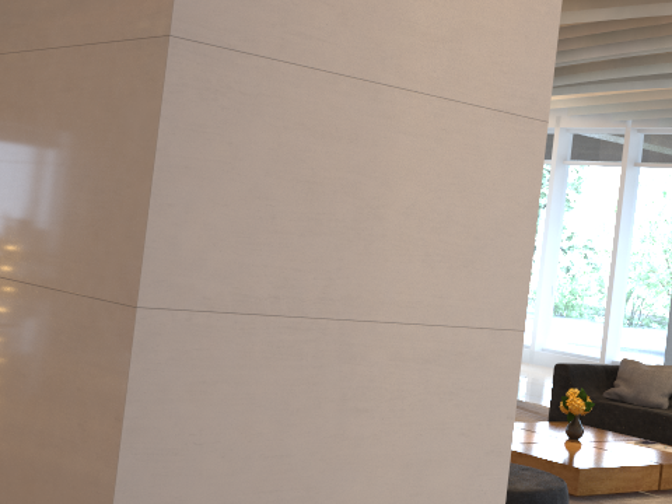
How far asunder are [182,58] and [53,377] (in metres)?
0.88

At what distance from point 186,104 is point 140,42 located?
0.67ft

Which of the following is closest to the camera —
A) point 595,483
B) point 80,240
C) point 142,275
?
point 142,275

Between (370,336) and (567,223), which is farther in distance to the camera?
(567,223)

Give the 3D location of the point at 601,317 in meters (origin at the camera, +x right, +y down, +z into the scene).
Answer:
(3.74, 0.93, 17.29)

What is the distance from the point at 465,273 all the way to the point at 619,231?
13836 millimetres

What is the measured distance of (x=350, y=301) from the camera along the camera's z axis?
3.27 metres

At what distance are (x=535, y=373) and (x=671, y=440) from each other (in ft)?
21.5

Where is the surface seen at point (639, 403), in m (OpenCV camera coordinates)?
(2.68, 1.36, 10.81)

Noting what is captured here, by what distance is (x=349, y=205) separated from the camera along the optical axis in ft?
10.6

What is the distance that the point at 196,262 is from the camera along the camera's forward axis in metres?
3.00

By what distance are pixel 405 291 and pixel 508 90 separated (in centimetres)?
67

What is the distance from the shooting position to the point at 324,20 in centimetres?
315

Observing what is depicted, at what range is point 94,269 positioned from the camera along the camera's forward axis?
122 inches

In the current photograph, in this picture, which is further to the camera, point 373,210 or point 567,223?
point 567,223

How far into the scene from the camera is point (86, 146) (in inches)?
126

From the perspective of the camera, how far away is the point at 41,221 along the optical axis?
11.1 feet

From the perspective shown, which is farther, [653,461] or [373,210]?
[653,461]

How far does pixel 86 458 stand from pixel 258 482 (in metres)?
0.41

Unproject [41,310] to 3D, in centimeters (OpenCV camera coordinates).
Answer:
(-75, 15, 332)

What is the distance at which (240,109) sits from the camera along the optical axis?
3032 millimetres

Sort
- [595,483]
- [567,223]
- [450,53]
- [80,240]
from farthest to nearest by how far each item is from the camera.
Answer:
[567,223], [595,483], [450,53], [80,240]

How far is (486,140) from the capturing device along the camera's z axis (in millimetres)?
3503
